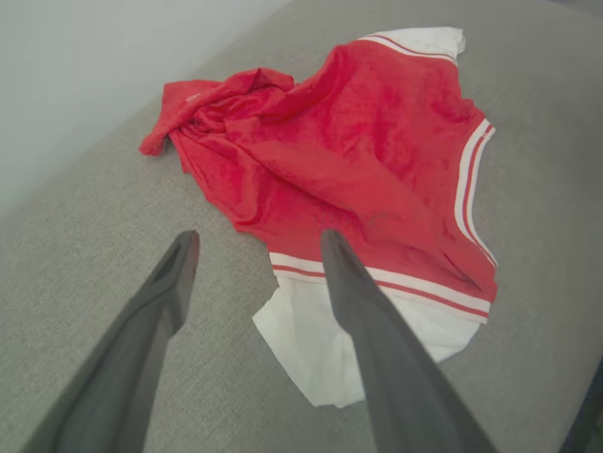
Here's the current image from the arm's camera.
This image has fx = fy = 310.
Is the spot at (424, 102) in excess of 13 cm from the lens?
Yes.
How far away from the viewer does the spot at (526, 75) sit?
Depth: 0.348 m.
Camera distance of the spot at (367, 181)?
It's 0.241 m away.
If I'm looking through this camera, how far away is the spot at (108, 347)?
Roughly 0.060 m.
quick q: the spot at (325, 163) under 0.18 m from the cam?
No.
